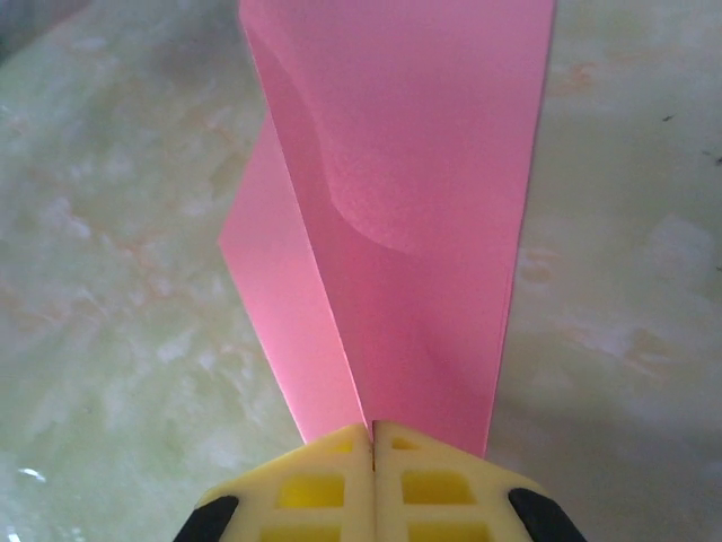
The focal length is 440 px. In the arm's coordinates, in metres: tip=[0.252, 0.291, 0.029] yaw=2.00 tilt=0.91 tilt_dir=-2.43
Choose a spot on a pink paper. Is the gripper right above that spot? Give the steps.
Pink paper: pixel (369, 239)
Going straight down, the gripper lands at: (398, 447)
Gap right in the image ~ -0.005 m
Gap up in the image ~ 0.057 m
Image right, in the arm's axes = (cos(yaw), sin(yaw)) = (cos(2.00), sin(2.00)) = (-0.416, 0.909)
Image up, in the arm's axes = (-sin(yaw), cos(yaw)) = (-0.909, -0.416)
Move = gap right * image right + gap up * image up = -0.005 * (-0.416, 0.909) + 0.057 * (-0.909, -0.416) = (-0.050, -0.028) m
New position = tip + move = (0.252, 0.291) + (-0.050, -0.028) = (0.202, 0.263) m
Length of the move = sqrt((-0.050)**2 + (-0.028)**2) = 0.057 m
Lined up (within 0.02 m)? 0.057 >= 0.02, so no
